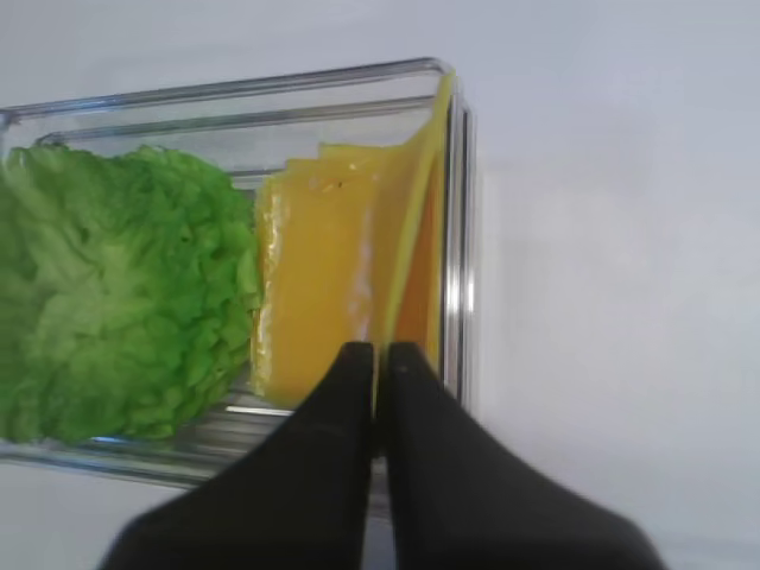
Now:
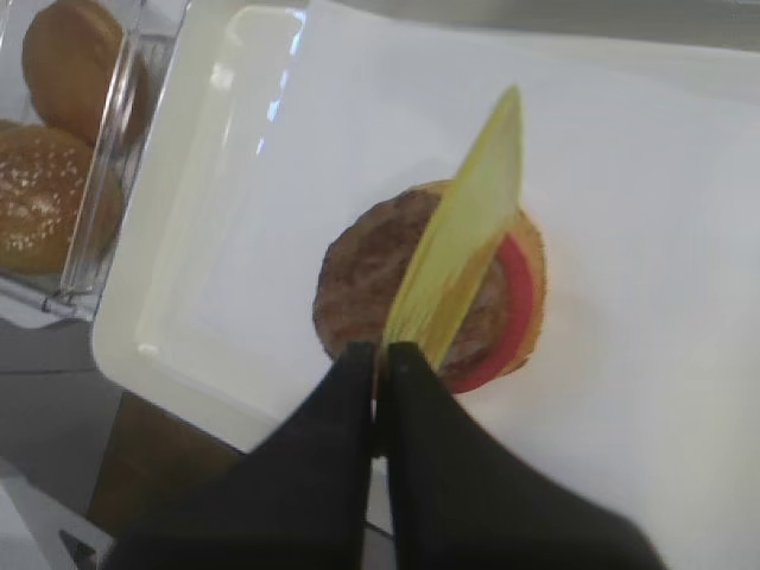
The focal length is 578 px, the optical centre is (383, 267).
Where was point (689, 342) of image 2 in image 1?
out of view
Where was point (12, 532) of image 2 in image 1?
out of view
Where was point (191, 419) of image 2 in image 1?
out of view
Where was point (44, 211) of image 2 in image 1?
out of view
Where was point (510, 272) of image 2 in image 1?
out of view
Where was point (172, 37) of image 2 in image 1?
out of view
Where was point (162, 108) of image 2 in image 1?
out of view
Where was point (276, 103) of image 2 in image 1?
out of view
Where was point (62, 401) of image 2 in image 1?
out of view
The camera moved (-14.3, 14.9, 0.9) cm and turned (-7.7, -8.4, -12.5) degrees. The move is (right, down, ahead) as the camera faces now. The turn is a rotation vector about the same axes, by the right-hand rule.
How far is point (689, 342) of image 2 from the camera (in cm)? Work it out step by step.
Same point in image 1: out of view, so can't triangulate
Depth ~ 23.2 cm
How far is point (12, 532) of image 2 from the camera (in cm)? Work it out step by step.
Same point in image 1: out of view, so can't triangulate
Depth ~ 49.9 cm
